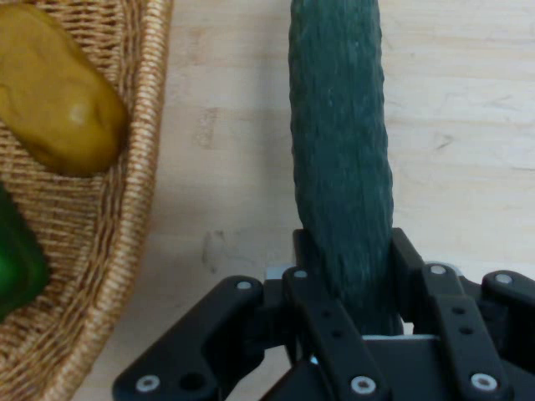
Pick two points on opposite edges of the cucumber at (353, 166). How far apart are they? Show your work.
Actual size ~ 3.4 cm
Edges: (294, 170), (389, 164)
Apparent size = sqrt((389 - 294)**2 + (170 - 164)**2) = 95 px
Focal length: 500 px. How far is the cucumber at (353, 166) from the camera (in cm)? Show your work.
Depth = focal length * actual size / apparent size = 500 * 3.4 / 95 = 17.9 cm
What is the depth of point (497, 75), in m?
0.273
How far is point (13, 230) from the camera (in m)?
0.237
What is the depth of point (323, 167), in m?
0.179
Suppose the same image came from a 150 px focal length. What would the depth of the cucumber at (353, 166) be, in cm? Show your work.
Depth = focal length * actual size / apparent size = 150 * 3.4 / 95 = 5.4 cm
